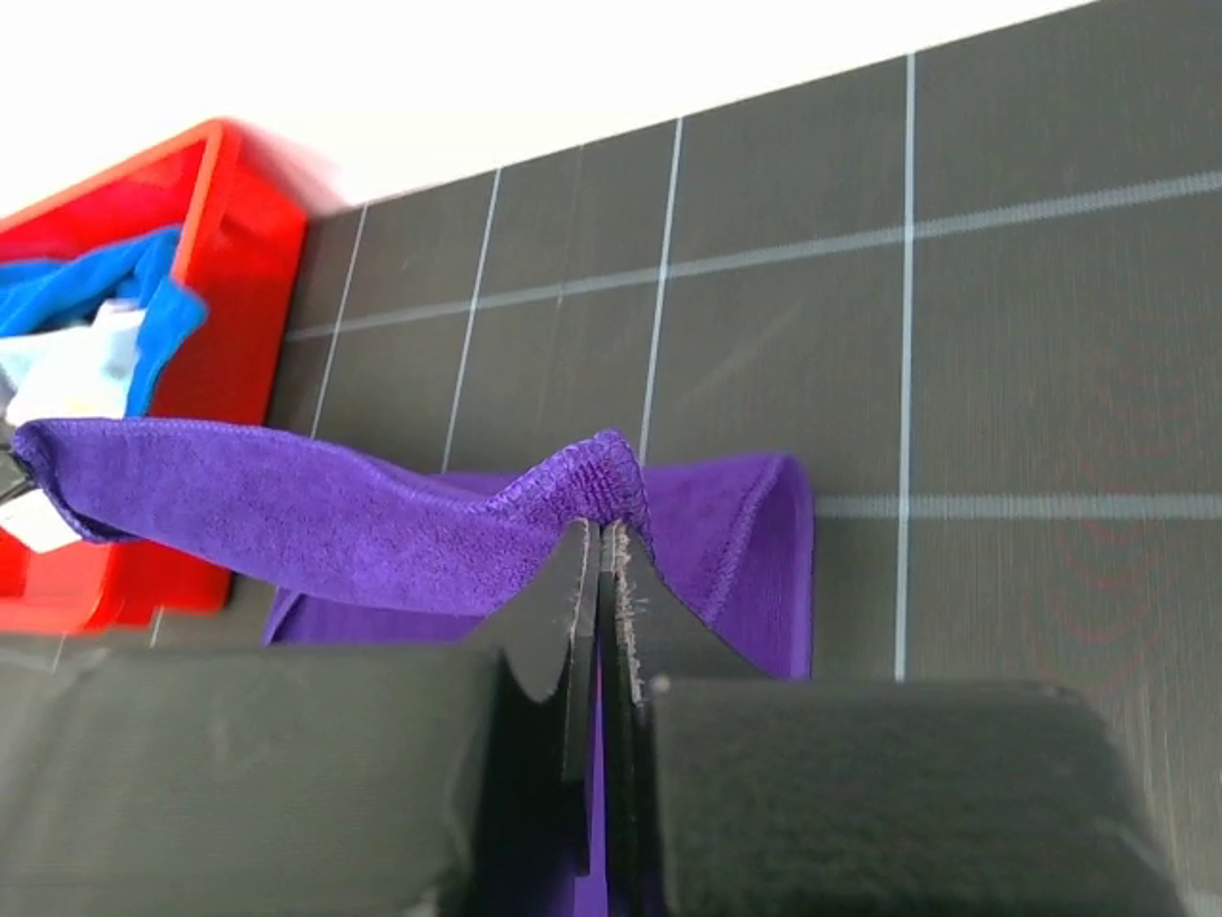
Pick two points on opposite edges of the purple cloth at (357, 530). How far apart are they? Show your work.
True span ≈ 28.1 cm
Edge pixels: (61, 509), (809, 562)
Span in pixels = √((809 - 61)² + (562 - 509)²) = 750 px
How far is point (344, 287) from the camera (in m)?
0.45
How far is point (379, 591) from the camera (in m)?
0.19
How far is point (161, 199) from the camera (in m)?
0.48
